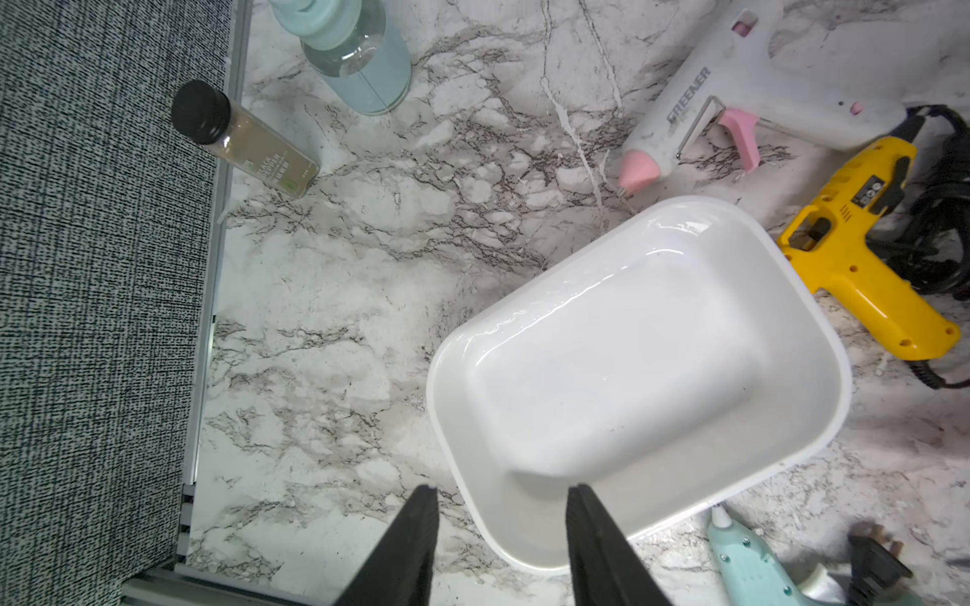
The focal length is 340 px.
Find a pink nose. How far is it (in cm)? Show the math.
Location: (641, 171)
Opposite edges: (625, 152), (645, 186)
Apparent span = sqrt((645 - 625)^2 + (186 - 152)^2) = 39 px
Physical span ≈ 2.8 cm
Depth = focal length * physical span / apparent span = 340 * 2.8 / 39 = 24.4 cm
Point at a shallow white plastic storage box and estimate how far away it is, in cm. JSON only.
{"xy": [655, 375], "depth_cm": 26.1}
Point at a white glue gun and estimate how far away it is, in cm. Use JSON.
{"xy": [725, 81], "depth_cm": 24.9}
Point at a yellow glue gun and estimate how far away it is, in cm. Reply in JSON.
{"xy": [830, 255], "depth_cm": 22.2}
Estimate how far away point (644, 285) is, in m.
0.269
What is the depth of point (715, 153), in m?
0.267
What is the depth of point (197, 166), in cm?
41.3
